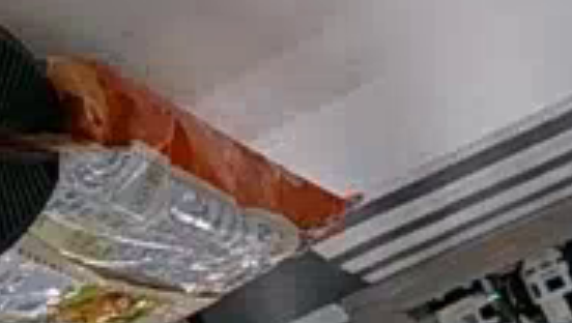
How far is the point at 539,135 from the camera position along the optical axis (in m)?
3.809

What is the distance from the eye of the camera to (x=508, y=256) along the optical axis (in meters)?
7.076

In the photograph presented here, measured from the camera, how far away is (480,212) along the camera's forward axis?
5.271 m

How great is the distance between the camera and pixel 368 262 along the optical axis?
5415 millimetres

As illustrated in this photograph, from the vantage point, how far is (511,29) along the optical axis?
1.493 ft

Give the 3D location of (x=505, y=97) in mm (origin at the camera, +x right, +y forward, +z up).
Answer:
(181, 563, 53)

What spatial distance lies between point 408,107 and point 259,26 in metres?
0.190

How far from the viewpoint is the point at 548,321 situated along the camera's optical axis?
968.1cm

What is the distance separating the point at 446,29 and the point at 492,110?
177mm

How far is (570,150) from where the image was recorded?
4465 millimetres

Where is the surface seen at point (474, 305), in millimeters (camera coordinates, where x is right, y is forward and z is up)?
(2453, 8974, -1890)

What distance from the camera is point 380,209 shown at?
13.123 feet

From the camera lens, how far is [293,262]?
4.403 metres

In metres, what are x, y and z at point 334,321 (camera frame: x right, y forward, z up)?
(0.560, 8.076, -1.889)
